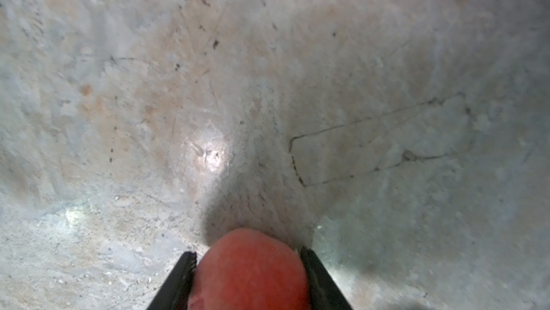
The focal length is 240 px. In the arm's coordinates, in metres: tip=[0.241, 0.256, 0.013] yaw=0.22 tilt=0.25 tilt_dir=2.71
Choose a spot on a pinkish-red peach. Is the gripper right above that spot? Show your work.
Pinkish-red peach: pixel (250, 289)
Where the gripper would land: (243, 263)
Gap right in the picture: about 0.005 m
Gap up in the picture: about 0.010 m (measured in the arm's xy plane; from this camera angle, the point appears below the landing spot)
Picture right, in the arm's axes = (cos(yaw), sin(yaw)) = (cos(0.22), sin(0.22)) = (0.976, 0.218)
Picture up, in the arm's axes = (-sin(yaw), cos(yaw)) = (-0.218, 0.976)
Move = gap right * picture right + gap up * picture up = 0.005 * (0.976, 0.218) + 0.010 * (-0.218, 0.976) = (0.003, 0.011) m
New position = tip + move = (0.241, 0.256) + (0.003, 0.011) = (0.244, 0.267) m
Distance to move = sqrt(0.003^2 + 0.011^2) = 0.011 m
Lined up (within 0.02 m)? 0.011 < 0.02, so yes
